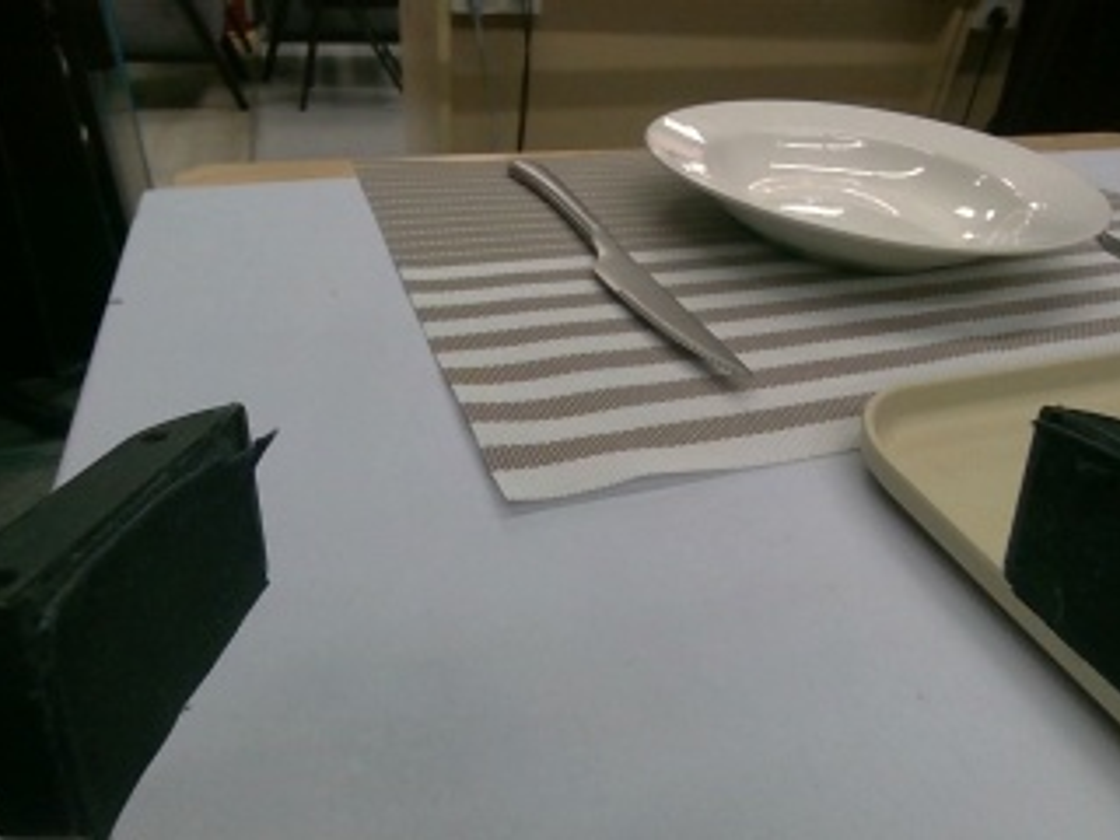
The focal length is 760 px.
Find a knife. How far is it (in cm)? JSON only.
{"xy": [628, 278], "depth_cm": 31.3}
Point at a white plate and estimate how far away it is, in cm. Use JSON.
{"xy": [890, 190], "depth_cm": 41.5}
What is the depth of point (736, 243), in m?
0.36
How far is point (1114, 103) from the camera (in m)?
1.34
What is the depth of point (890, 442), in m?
0.23
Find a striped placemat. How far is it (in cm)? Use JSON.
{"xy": [596, 411], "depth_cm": 24.2}
